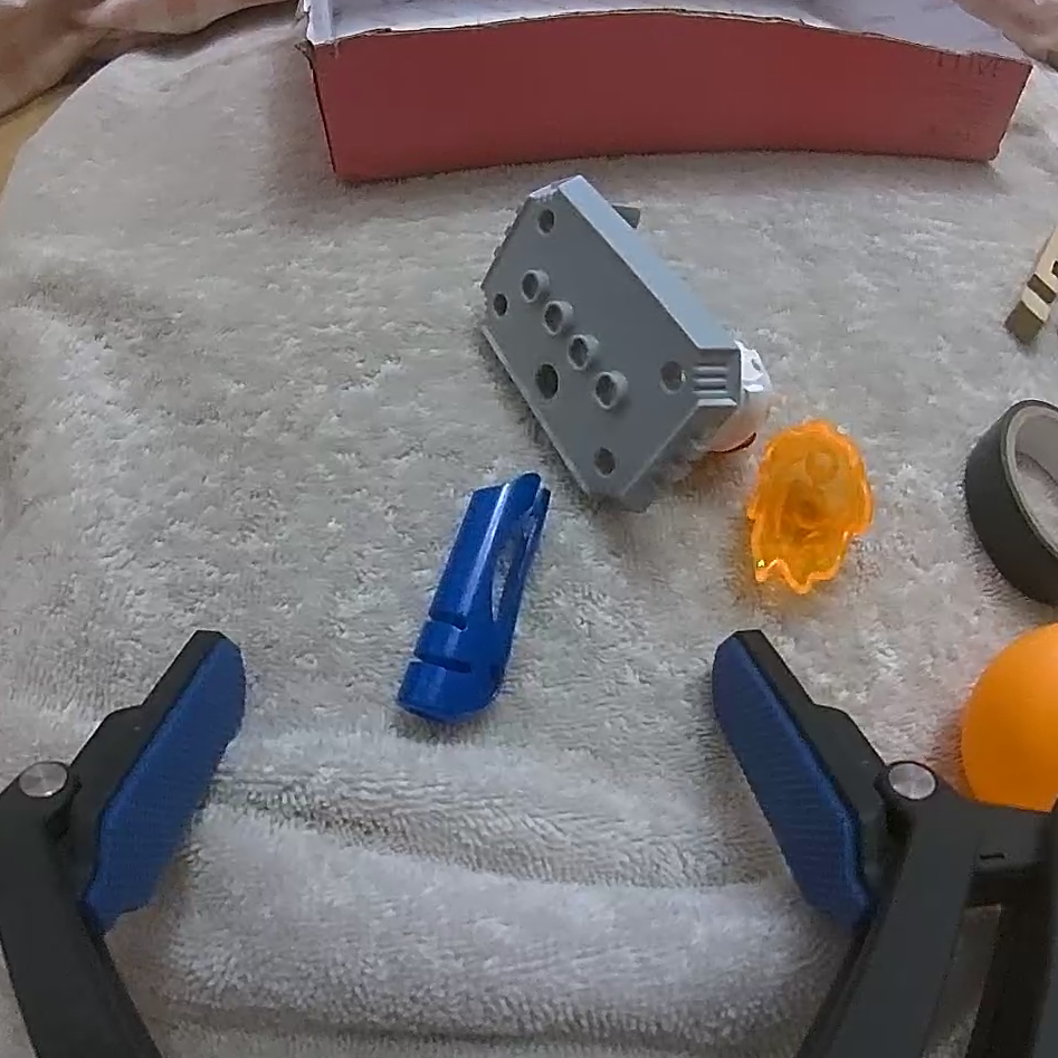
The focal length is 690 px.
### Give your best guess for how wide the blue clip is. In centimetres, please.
1.6cm.

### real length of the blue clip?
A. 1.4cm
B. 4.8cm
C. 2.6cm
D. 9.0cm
B.

